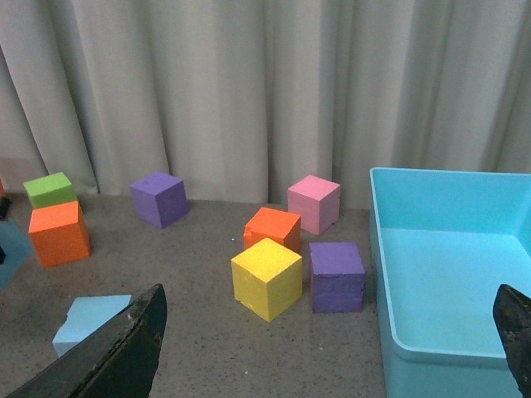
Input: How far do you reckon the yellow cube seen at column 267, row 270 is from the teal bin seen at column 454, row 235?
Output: 32.3 cm.
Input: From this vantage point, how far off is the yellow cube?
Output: 44.1 cm.
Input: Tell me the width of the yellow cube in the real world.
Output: 9.2 cm.
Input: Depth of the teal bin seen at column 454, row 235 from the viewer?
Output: 60.6 cm.
